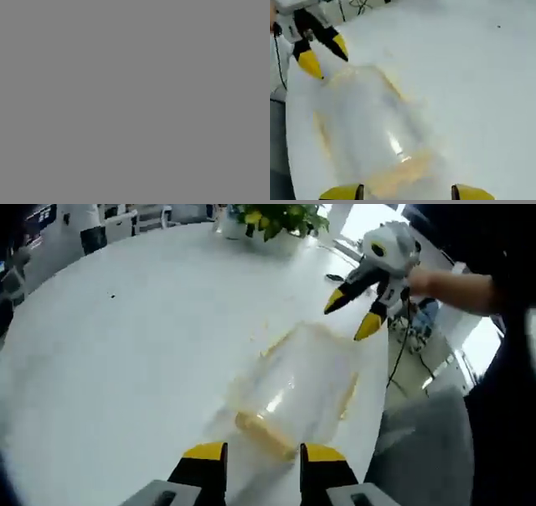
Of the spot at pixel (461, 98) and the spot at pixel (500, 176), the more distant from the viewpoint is the spot at pixel (461, 98).
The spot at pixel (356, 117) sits 0.291 m from the camera.
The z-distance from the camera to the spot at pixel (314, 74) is 0.225 m.
